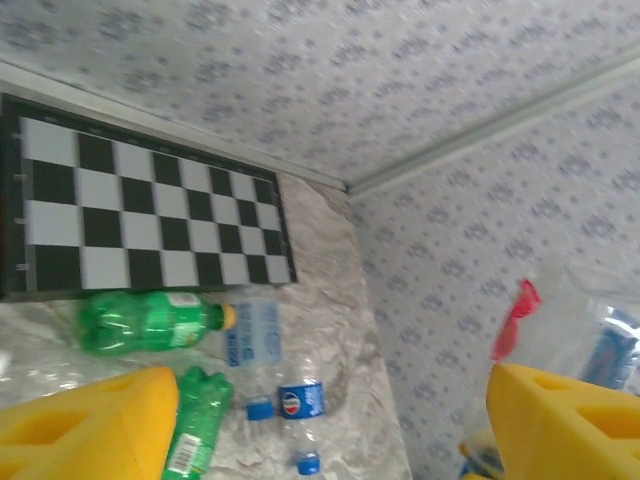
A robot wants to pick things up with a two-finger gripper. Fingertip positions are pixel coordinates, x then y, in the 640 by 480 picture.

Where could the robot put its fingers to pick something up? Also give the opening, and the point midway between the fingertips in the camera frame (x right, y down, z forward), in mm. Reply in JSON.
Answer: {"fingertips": [[238, 346], [282, 343]], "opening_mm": 76, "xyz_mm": [-78, 129, 486]}

